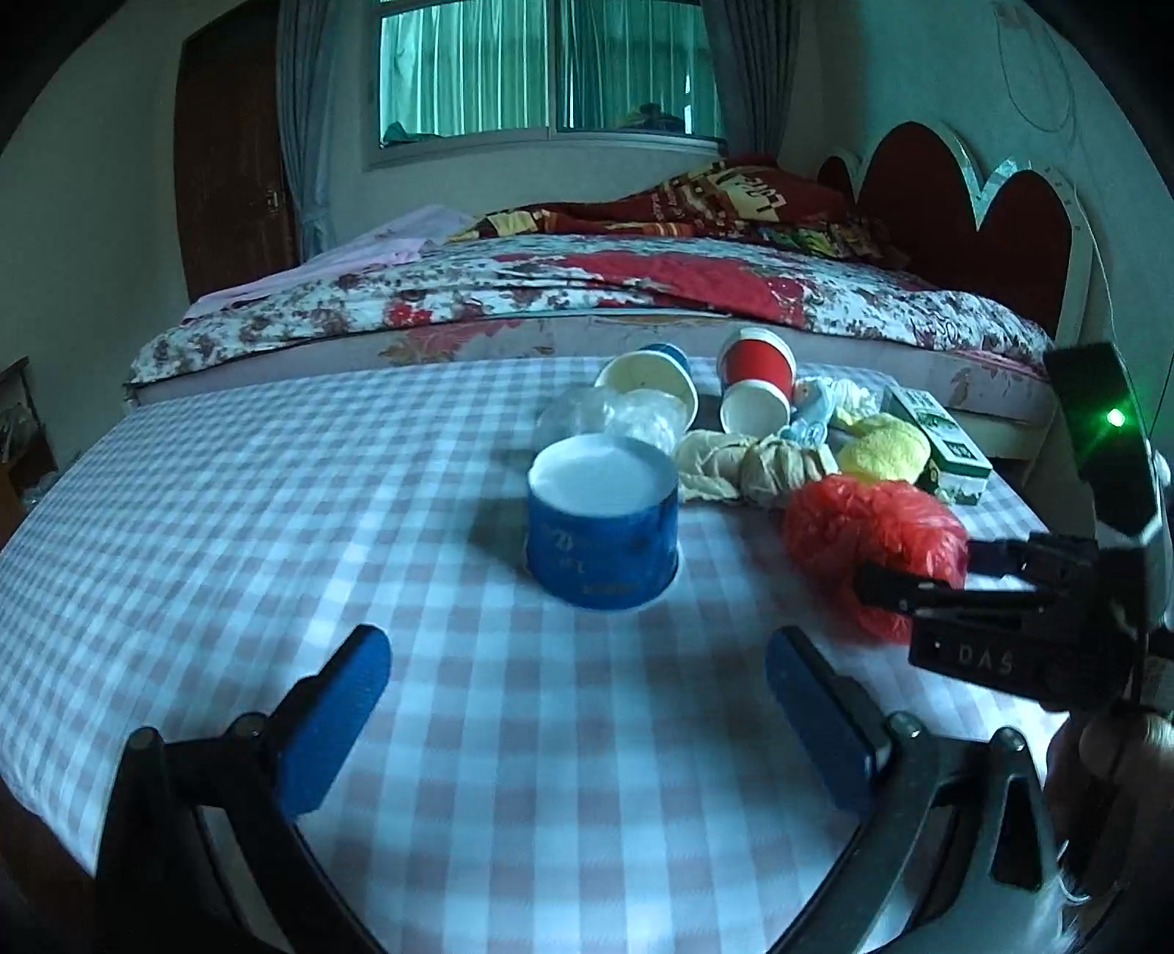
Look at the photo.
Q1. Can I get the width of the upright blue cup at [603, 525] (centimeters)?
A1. 6.6 centimeters wide.

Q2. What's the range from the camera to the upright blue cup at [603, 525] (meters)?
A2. Roughly 0.177 meters from the viewpoint.

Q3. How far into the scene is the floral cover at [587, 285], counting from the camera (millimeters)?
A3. Roughly 491 millimeters.

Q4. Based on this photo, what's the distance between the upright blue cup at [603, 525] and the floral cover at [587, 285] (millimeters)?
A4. Straight line: 411 millimeters.

